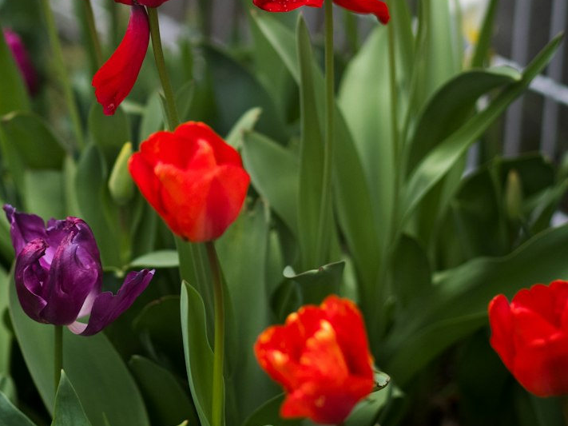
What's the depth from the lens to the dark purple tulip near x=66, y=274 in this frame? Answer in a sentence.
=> Its depth is about 34 inches.
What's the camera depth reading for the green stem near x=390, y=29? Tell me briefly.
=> Estimated at 38 inches.
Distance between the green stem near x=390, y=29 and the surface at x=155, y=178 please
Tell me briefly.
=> Straight line: 8 inches.
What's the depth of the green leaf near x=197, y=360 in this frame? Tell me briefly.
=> Looks like 35 inches.
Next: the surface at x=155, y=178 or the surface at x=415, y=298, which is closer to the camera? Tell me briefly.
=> Should be the surface at x=155, y=178.
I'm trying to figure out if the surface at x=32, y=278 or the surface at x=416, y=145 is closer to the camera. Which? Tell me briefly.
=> The surface at x=32, y=278, it seems.
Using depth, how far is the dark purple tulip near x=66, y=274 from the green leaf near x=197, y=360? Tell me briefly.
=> Looks like 3 inches.
